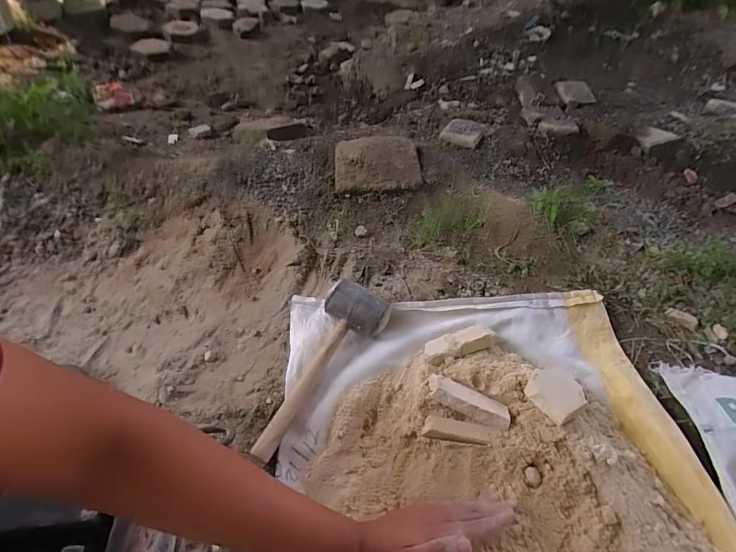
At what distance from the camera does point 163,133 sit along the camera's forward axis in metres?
1.539

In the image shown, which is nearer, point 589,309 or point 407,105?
point 589,309

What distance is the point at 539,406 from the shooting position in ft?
1.608

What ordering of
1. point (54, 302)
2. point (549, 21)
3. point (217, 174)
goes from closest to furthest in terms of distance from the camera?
point (54, 302) → point (217, 174) → point (549, 21)

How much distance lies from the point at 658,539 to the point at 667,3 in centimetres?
242.7

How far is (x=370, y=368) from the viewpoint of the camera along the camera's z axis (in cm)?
57.6

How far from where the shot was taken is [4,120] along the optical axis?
0.931 m

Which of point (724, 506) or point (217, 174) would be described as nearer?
point (724, 506)

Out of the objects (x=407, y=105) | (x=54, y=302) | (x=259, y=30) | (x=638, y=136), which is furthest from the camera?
(x=259, y=30)

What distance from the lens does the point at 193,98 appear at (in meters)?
1.731

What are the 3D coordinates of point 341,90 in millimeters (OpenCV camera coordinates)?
(-140, -978, 2029)

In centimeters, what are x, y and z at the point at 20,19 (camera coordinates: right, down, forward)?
(-163.6, -120.7, 180.7)

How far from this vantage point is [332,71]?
7.104 feet

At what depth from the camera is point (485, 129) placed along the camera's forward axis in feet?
3.543

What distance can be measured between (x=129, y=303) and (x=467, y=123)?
0.928m

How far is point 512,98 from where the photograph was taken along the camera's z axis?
1334 mm

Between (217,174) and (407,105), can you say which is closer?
(217,174)

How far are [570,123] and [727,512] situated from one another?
3.343ft

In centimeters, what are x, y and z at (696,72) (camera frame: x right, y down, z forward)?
(132.1, -81.9, 154.6)

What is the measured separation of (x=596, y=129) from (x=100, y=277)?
51.66 inches

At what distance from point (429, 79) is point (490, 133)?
1.799 ft

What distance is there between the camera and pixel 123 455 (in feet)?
0.904

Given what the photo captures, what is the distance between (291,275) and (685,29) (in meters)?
2.201
